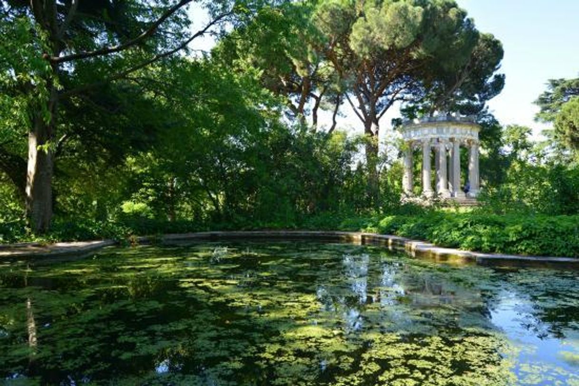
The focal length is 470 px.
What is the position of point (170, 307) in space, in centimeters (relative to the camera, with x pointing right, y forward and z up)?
(-128, 499, -123)

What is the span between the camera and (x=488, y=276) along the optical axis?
22.2 ft

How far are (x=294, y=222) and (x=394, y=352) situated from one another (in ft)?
42.7

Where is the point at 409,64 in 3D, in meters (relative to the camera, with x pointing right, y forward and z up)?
(6.64, 25.73, 7.12)

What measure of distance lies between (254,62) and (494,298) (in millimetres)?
20129

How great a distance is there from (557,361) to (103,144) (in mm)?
12576

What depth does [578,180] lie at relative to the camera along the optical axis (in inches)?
420

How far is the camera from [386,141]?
19.2m

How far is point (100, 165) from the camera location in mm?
15219

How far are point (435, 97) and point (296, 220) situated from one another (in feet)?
56.2

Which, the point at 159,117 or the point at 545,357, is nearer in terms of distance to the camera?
the point at 545,357

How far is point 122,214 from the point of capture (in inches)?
671

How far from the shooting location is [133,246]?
12.1 meters

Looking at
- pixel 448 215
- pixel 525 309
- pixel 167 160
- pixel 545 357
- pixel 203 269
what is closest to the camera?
pixel 545 357

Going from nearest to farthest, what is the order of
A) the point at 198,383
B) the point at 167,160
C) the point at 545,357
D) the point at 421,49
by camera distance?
the point at 198,383
the point at 545,357
the point at 167,160
the point at 421,49

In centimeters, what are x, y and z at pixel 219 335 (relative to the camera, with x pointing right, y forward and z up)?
(-59, 391, -120)

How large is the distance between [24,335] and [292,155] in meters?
13.7

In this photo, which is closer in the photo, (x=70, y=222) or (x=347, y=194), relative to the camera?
(x=70, y=222)

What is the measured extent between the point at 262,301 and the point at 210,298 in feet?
2.17

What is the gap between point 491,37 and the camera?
27953 millimetres

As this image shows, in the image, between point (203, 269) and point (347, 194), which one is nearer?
point (203, 269)

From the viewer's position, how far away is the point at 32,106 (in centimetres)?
845

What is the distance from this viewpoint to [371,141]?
19.0 metres
